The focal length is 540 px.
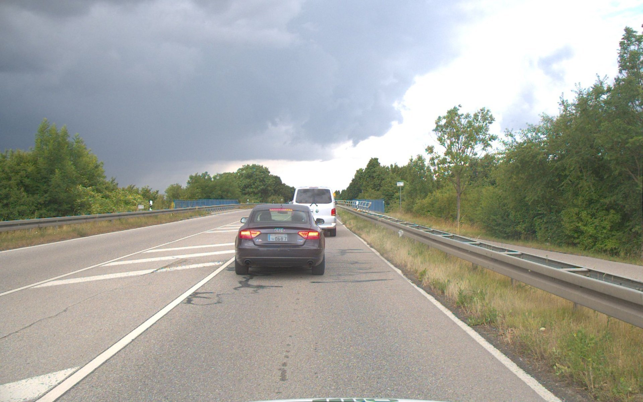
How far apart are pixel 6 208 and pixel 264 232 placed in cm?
2023

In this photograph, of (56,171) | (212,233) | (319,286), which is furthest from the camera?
(56,171)

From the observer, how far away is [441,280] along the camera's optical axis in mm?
9060

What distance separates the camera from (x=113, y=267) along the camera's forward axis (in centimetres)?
1208

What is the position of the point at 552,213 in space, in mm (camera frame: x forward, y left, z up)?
(18756, -7817, -534)

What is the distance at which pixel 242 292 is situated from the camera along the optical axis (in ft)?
29.2

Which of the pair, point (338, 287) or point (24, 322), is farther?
point (338, 287)

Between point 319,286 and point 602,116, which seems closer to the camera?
point 319,286

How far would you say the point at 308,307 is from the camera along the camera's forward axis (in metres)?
7.75

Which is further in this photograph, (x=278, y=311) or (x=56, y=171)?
(x=56, y=171)

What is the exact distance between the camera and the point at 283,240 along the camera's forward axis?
10.3 metres

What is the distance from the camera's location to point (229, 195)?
76096 mm

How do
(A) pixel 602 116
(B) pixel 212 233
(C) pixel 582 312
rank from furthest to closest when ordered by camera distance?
(B) pixel 212 233 → (A) pixel 602 116 → (C) pixel 582 312

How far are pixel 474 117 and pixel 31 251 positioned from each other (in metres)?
21.7

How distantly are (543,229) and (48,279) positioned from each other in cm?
1564

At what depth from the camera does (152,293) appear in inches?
344

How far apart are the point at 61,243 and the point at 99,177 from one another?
19.5 meters

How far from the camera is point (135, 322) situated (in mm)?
6643

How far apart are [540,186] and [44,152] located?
23.4m

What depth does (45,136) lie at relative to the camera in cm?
2759

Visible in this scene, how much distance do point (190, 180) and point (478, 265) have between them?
6837 cm

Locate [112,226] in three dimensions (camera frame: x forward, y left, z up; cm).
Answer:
(2513, 995, -126)

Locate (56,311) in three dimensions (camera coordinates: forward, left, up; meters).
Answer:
(7.33, 3.66, -1.47)
